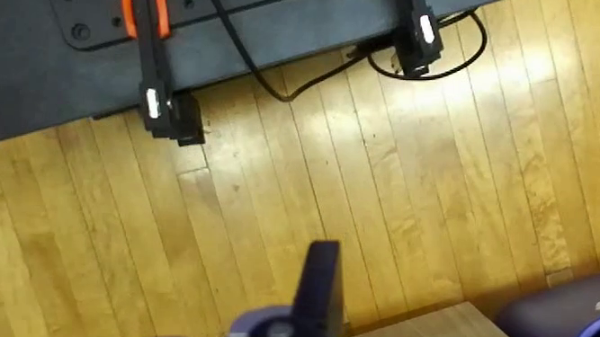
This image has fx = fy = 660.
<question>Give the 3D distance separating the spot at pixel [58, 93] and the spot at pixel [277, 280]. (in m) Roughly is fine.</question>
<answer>Looks like 0.80 metres.</answer>
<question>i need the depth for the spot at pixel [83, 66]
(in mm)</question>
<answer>About 482 millimetres.</answer>
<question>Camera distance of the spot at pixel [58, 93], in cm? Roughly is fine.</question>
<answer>Approximately 48 centimetres.</answer>
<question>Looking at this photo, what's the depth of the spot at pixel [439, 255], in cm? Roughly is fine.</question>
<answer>Somewhere near 124 centimetres.</answer>
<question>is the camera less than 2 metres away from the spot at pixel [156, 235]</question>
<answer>yep</answer>
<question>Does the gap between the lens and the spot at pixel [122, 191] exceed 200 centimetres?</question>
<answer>nope</answer>
